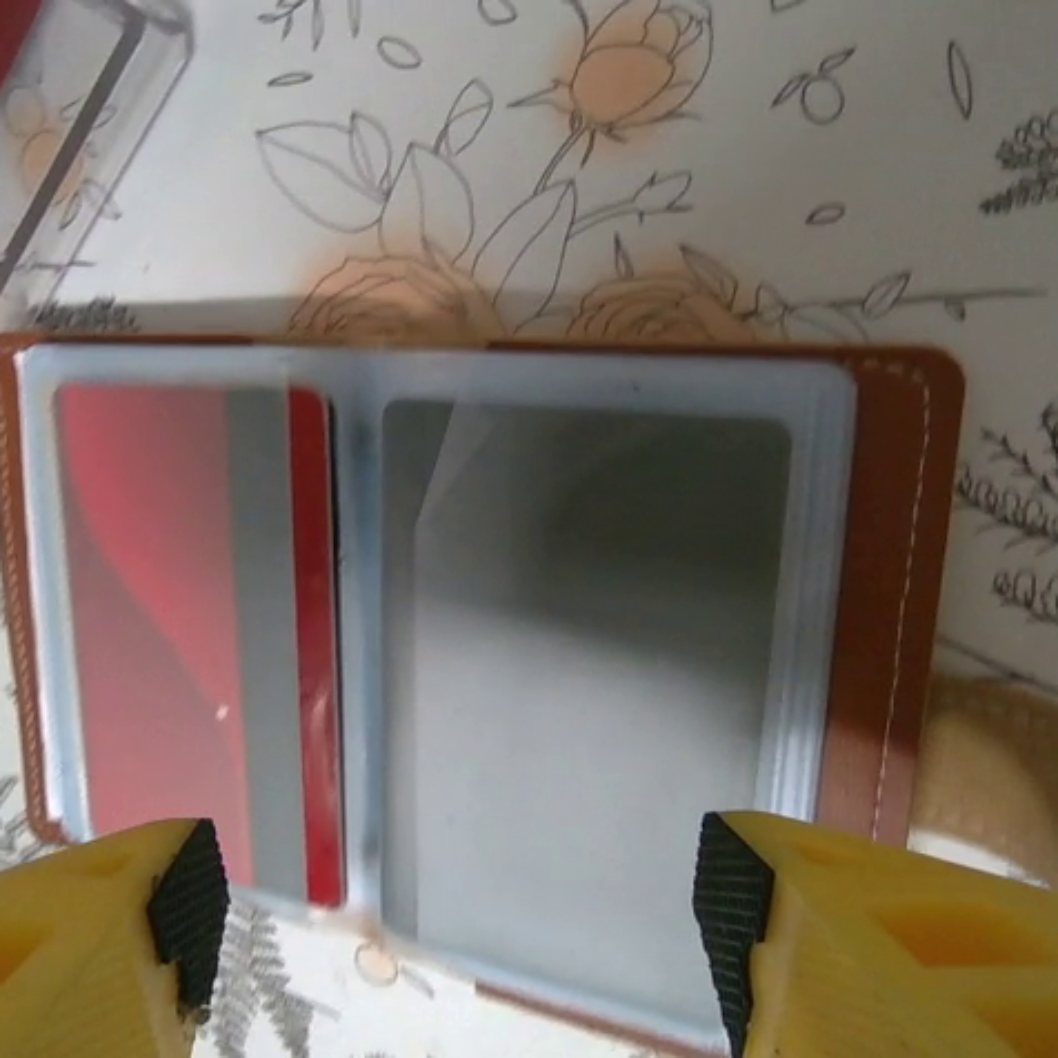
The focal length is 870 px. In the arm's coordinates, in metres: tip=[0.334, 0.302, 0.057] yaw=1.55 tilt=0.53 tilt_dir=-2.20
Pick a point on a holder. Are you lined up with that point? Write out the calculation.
Holder: pixel (885, 592)
Spot straight below the gripper: (556, 748)
Offset right in the image ≈ 0.040 m
Offset up in the image ≈ 0.025 m
Image right, in the arm's axes = (cos(yaw), sin(yaw)) = (cos(1.55), sin(1.55)) = (0.021, 1.000)
Image up, in the arm's axes = (-sin(yaw), cos(yaw)) = (-1.000, 0.021)
Move = offset right * image right + offset up * image up = 0.040 * (0.021, 1.000) + 0.025 * (-1.000, 0.021) = (-0.024, 0.041) m
New position = tip + move = (0.334, 0.302) + (-0.024, 0.041) = (0.310, 0.343) m
Length of the move = sqrt((-0.024)^2 + 0.041^2) = 0.048 m
Lined up (within 0.02 m)? 0.048 >= 0.02, so no
